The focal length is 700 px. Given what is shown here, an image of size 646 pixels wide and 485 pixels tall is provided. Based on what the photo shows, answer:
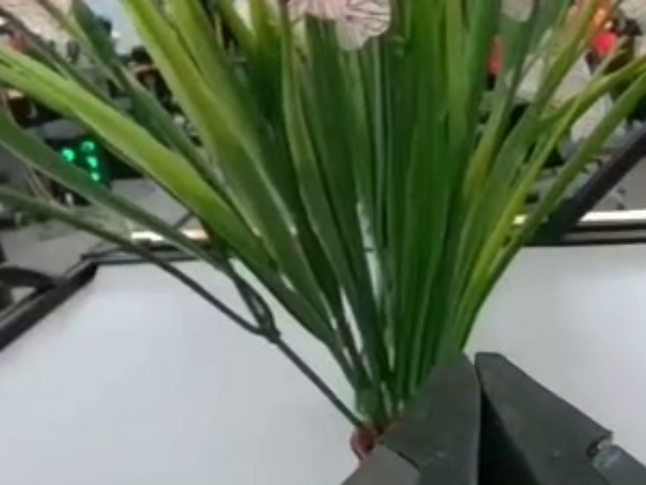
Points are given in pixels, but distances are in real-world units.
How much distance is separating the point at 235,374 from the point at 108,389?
0.095 metres

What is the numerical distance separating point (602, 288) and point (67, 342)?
489 mm

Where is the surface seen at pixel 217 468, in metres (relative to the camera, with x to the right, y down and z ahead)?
(-0.063, 0.138, 0.429)

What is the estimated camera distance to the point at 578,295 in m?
0.623

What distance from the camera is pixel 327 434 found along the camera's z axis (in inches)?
17.78

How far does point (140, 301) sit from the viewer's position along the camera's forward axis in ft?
2.361

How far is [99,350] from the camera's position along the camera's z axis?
61.3 centimetres

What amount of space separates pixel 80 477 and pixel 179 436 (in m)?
0.064

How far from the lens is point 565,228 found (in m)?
0.758

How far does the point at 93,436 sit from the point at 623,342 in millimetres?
398

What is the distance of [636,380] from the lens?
469mm

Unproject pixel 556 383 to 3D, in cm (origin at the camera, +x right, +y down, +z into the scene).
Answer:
(16.8, 10.1, 47.8)

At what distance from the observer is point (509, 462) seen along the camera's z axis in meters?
0.076

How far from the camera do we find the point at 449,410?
82 mm

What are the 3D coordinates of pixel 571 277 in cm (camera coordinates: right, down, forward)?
(24.8, 3.5, 66.6)

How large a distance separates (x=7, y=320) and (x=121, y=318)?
96 millimetres

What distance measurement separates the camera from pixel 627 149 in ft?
2.367

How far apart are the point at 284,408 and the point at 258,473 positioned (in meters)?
0.074
